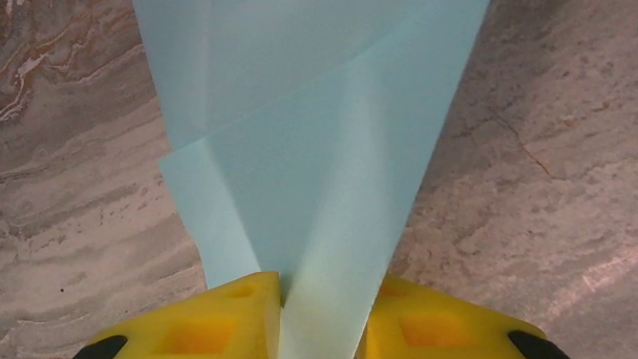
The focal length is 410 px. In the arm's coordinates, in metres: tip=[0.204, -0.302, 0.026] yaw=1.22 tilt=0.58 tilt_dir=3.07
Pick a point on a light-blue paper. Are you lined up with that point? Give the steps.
Light-blue paper: at (310, 16)
Where the gripper would land: (313, 293)
Gap right in the image ≈ -0.001 m
Gap up in the image ≈ 0.067 m
Image right, in the arm's axes = (cos(yaw), sin(yaw)) = (cos(1.22), sin(1.22)) = (0.344, 0.939)
Image up, in the arm's axes = (-sin(yaw), cos(yaw)) = (-0.939, 0.344)
Move = gap right * image right + gap up * image up = -0.001 * (0.344, 0.939) + 0.067 * (-0.939, 0.344) = (-0.063, 0.022) m
New position = tip + move = (0.204, -0.302) + (-0.063, 0.022) = (0.141, -0.280) m
Distance to move = sqrt((-0.063)^2 + 0.022^2) = 0.067 m
Lined up (within 0.02 m)? 0.067 >= 0.02, so no
